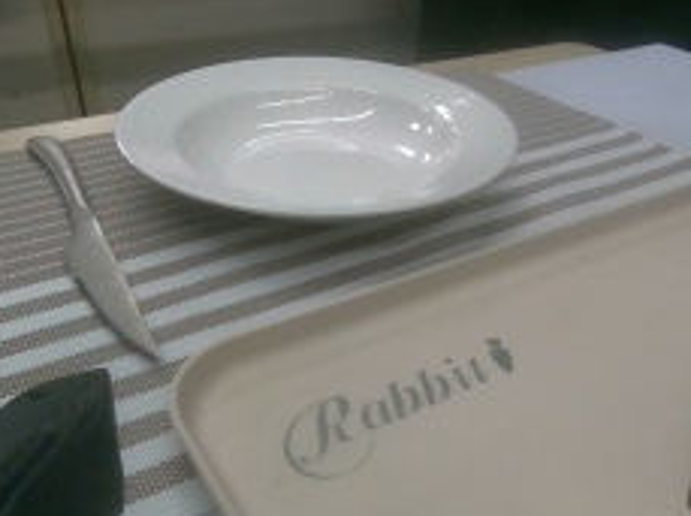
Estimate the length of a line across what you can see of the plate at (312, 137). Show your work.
Actual size ≈ 20.1 cm
Edges: (119, 138), (514, 138)
Size in the image = 514 - 119 = 395 px
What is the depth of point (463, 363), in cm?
25.2
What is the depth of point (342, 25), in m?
1.549
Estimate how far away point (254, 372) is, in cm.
24.1
